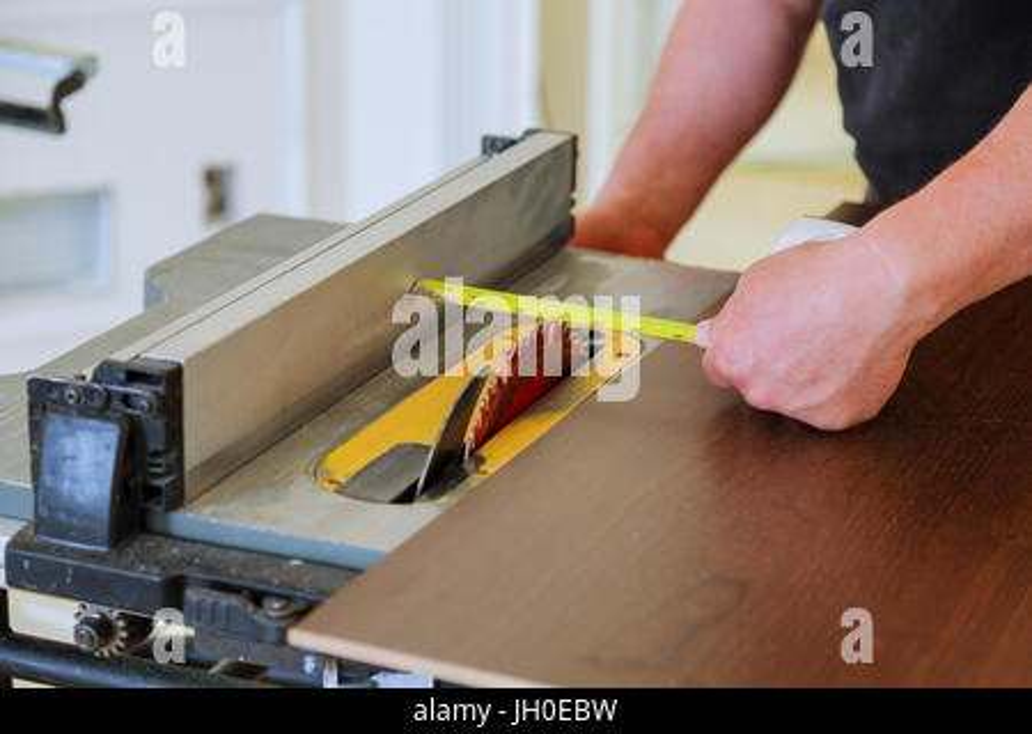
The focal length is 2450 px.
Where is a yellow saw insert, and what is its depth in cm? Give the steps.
Position in the image: (487, 407)
Opposite edges: (326, 489), (627, 333)
Apparent span = √((627 - 326)² + (489 - 333)²) = 339 px
True span ≈ 18.8 cm
Distance from the camera = focal length × true span / apparent span = 2450 × 18.8 / 339 = 135.9 cm
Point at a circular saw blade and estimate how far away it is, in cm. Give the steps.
Position in the image: (524, 377)
Opposite edges: (466, 457), (569, 326)
Apparent span = √((569 - 466)² + (457 - 326)²) = 167 px
True span ≈ 9.4 cm
Distance from the camera = focal length × true span / apparent span = 2450 × 9.4 / 167 = 137.9 cm
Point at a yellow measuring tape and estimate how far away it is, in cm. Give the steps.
Position in the image: (560, 310)
Opposite edges: (420, 285), (693, 333)
Apparent span = √((693 - 420)² + (333 - 285)²) = 277 px
True span ≈ 16.6 cm
Distance from the camera = focal length × true span / apparent span = 2450 × 16.6 / 277 = 146.8 cm
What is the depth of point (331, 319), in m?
1.378
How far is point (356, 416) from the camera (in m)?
1.388
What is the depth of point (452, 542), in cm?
121.3
